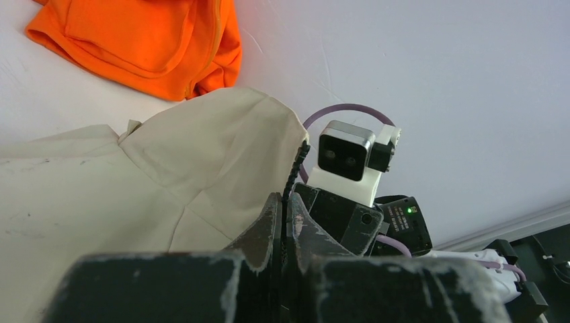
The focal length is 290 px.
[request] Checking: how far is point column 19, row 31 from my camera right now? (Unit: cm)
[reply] 37.1
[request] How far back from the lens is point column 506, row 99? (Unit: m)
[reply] 0.556
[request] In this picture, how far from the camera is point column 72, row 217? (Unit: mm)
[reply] 289
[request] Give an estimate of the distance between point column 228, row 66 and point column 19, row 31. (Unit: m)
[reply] 0.314
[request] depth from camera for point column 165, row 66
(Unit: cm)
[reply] 48.6
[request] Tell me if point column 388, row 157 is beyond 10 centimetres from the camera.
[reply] yes
